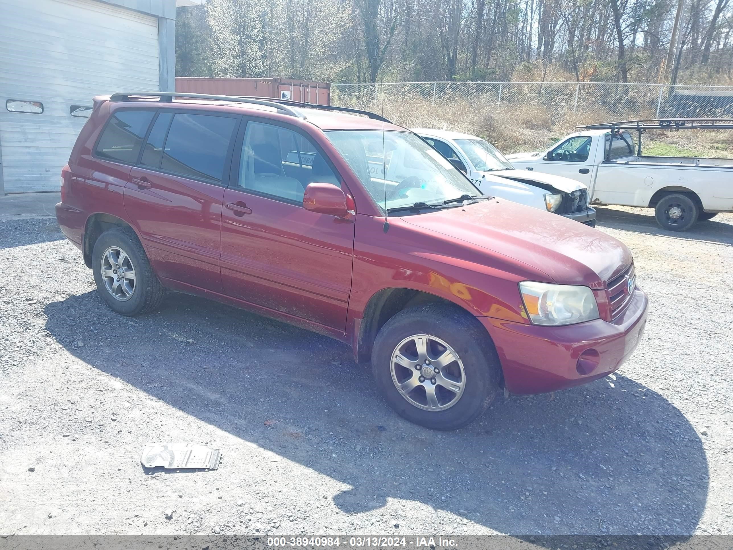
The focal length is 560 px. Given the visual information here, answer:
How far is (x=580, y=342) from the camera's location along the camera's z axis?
3.14 meters

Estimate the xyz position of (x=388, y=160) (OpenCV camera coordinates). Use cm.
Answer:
(17, -88, 431)

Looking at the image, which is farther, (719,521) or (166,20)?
(166,20)

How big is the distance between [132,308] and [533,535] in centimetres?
374

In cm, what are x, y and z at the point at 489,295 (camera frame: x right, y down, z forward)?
(71, 12, 324)

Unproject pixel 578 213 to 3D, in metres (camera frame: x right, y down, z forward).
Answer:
(3.03, -0.88, 8.03)

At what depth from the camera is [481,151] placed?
353 inches

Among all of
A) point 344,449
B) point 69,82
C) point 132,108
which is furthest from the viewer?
point 69,82

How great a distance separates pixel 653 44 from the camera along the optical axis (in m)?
29.0

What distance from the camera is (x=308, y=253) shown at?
3844 mm

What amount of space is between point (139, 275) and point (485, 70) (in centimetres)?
2995

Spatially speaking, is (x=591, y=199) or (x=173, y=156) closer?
(x=173, y=156)

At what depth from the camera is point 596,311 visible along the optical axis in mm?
3336

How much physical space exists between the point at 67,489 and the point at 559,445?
9.24 ft

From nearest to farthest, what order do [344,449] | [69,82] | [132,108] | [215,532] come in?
[215,532] → [344,449] → [132,108] → [69,82]

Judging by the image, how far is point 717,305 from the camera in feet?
20.5

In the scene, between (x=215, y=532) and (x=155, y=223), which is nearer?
(x=215, y=532)

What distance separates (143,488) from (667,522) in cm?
269

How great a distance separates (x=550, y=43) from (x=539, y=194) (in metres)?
29.0

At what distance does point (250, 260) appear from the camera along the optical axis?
412 cm

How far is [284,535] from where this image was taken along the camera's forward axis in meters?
2.65

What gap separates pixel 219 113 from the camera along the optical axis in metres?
4.44

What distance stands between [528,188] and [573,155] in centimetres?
426
